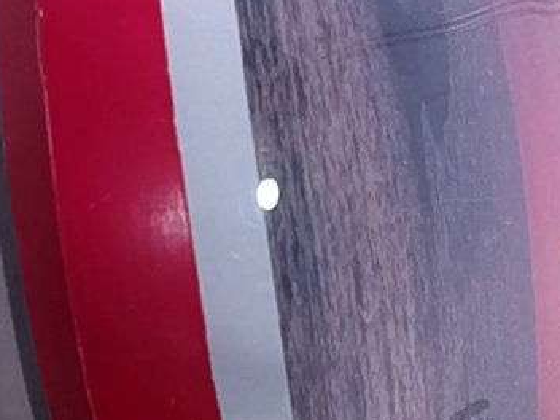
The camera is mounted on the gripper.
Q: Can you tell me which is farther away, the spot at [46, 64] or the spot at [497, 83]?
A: the spot at [497, 83]
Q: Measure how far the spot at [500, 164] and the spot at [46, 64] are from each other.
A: around 183 mm
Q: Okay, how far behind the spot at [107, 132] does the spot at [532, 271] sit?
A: around 144 mm
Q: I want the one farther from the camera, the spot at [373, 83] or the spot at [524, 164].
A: the spot at [524, 164]
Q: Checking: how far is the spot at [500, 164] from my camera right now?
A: around 214 mm
